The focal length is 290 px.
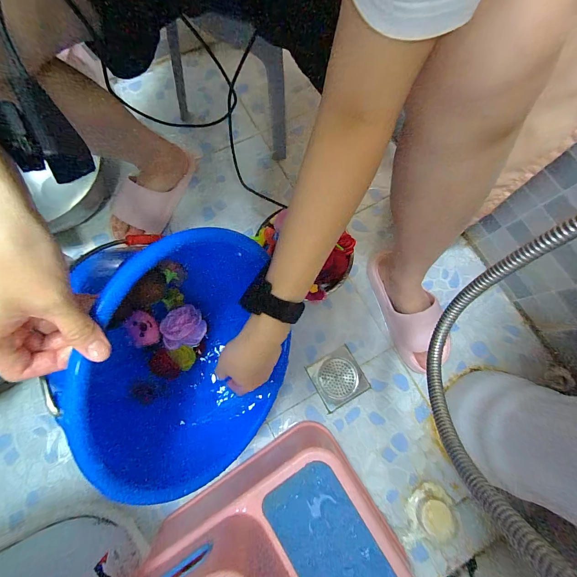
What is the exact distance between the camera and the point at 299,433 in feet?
1.78

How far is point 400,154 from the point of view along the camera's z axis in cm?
30.7

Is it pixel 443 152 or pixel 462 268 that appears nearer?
pixel 443 152

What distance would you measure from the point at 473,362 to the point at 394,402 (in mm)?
199

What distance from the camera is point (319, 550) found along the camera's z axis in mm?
401

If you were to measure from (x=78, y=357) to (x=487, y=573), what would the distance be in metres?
0.72

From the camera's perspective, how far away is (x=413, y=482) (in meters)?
0.54

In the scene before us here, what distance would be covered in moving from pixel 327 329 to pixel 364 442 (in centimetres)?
22.8

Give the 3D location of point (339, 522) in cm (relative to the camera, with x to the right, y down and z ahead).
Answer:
(7.4, 33.6, 41.0)

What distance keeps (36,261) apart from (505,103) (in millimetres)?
359

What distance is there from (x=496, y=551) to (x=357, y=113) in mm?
717

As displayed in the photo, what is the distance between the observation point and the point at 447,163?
28.9 cm

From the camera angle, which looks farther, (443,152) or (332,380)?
(332,380)

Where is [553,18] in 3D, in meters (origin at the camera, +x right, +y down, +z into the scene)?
(0.171, -0.175, 0.184)

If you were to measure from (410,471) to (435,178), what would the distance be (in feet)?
1.73

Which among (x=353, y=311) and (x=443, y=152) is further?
(x=353, y=311)

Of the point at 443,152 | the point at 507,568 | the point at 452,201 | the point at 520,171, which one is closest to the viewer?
the point at 443,152

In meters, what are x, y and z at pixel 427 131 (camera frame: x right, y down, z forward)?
(0.132, -0.149, 0.271)

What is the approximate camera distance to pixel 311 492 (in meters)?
0.42

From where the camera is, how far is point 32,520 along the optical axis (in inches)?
20.08

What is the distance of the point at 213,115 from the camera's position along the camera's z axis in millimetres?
712

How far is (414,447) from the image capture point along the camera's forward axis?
0.56m

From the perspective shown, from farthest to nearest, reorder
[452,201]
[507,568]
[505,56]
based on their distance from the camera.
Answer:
[507,568] > [452,201] > [505,56]
